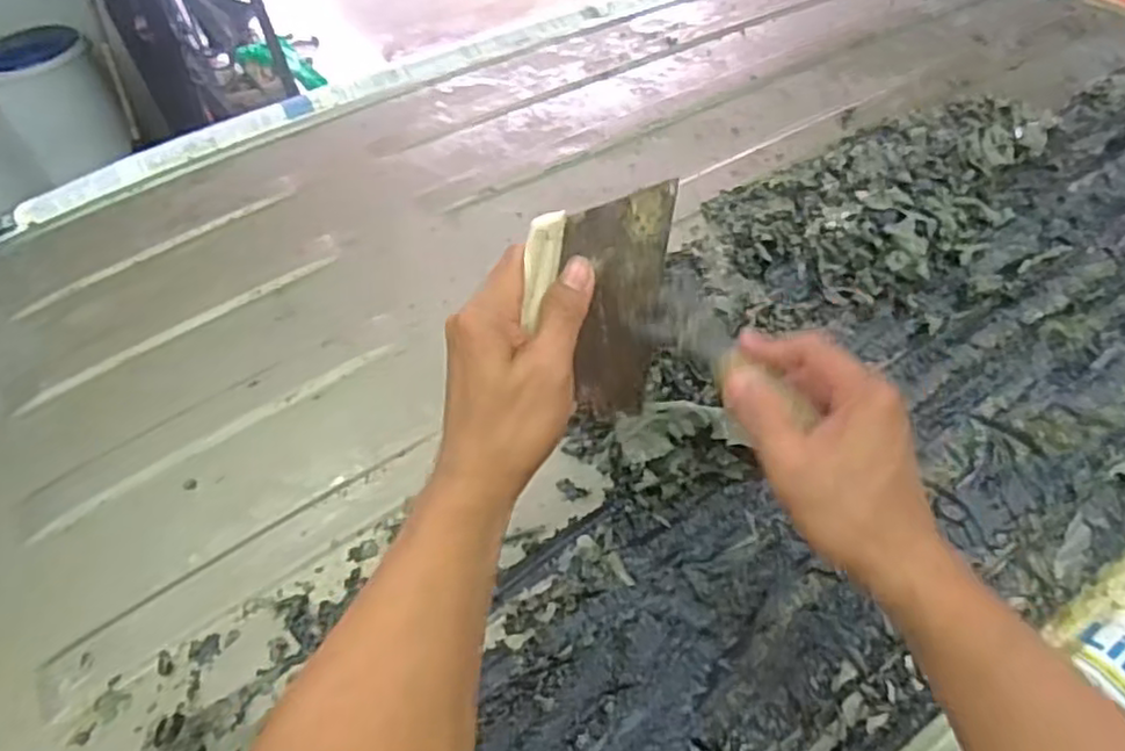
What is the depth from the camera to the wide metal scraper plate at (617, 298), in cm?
42.1
